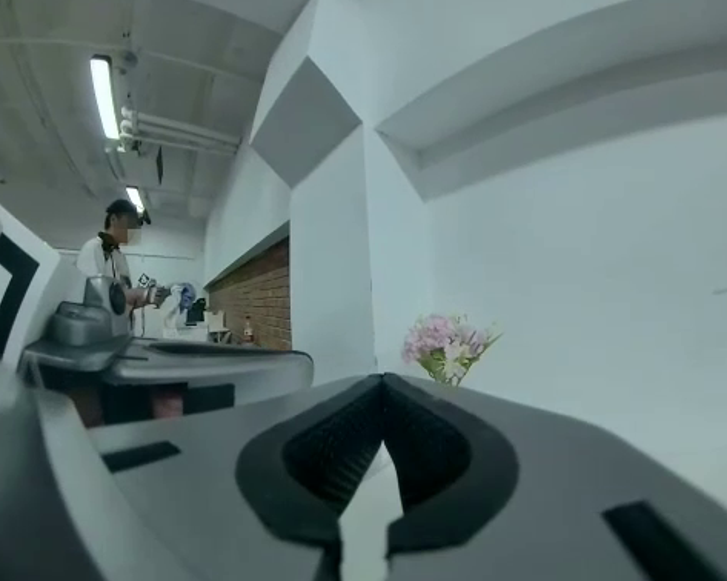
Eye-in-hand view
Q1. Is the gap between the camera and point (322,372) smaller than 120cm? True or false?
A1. True

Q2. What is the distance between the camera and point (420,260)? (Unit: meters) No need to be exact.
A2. About 0.51m

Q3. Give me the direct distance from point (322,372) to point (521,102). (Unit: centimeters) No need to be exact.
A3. About 75cm

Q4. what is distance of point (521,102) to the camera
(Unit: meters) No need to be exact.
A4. About 0.31m

